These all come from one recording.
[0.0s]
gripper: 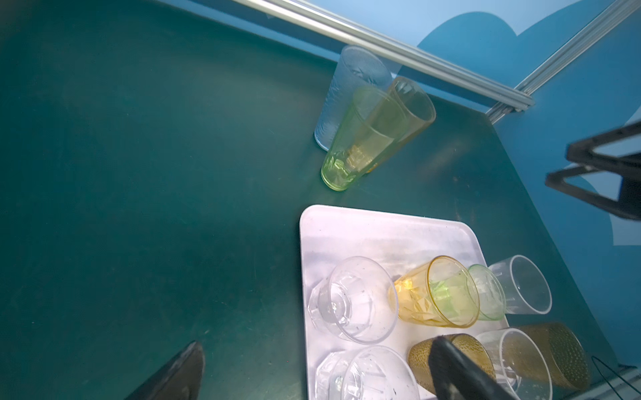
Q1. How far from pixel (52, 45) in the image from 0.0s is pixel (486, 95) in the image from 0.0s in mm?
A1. 941 mm

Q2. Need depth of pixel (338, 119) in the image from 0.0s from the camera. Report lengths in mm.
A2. Estimated at 354 mm.

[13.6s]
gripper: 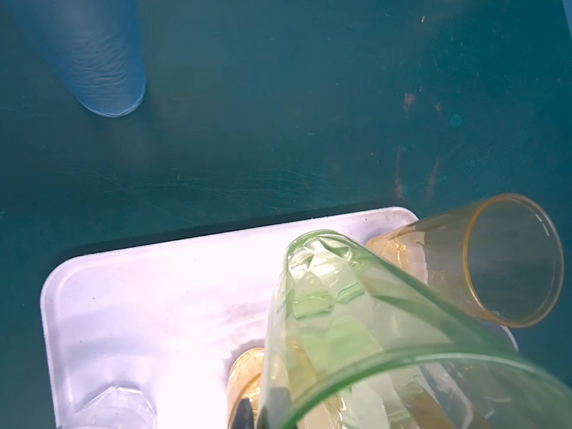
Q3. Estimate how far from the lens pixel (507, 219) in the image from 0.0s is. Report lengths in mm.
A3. Estimated at 544 mm.

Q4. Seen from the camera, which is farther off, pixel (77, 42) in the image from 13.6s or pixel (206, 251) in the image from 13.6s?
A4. The farther one is pixel (206, 251) in the image from 13.6s.

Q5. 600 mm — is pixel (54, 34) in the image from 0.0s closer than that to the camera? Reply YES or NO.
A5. YES

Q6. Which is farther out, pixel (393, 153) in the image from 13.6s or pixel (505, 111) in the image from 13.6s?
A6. Pixel (505, 111) in the image from 13.6s is farther.

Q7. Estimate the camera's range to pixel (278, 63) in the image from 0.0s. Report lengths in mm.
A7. 455 mm, roughly.

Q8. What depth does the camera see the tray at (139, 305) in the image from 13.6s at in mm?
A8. Roughly 252 mm from the viewpoint.

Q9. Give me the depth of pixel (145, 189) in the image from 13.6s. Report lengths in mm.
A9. Pixel (145, 189) in the image from 13.6s sits about 272 mm away.

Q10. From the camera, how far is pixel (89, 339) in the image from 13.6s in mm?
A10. Estimated at 235 mm.

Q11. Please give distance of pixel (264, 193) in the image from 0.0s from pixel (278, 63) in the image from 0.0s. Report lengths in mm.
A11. They're about 288 mm apart.

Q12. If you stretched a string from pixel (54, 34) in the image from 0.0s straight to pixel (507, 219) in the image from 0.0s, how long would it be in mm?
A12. Around 892 mm.

